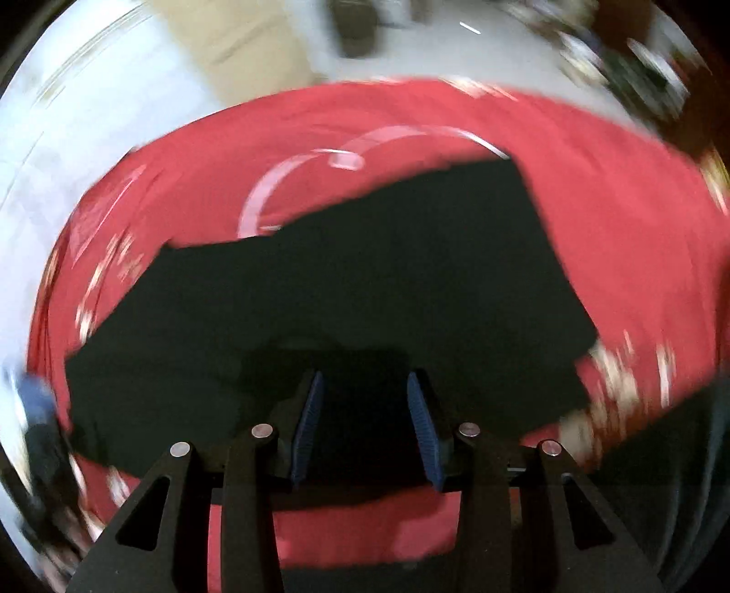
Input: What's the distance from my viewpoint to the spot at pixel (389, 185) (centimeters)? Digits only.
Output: 19.5
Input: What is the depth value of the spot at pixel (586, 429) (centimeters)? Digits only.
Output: 12.7
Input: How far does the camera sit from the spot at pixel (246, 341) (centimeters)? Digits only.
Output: 18.9
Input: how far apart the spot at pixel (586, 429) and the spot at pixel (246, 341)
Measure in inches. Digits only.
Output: 9.7
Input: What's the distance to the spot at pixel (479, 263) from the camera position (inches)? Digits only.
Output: 6.6
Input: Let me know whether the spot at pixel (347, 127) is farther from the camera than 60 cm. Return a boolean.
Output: False
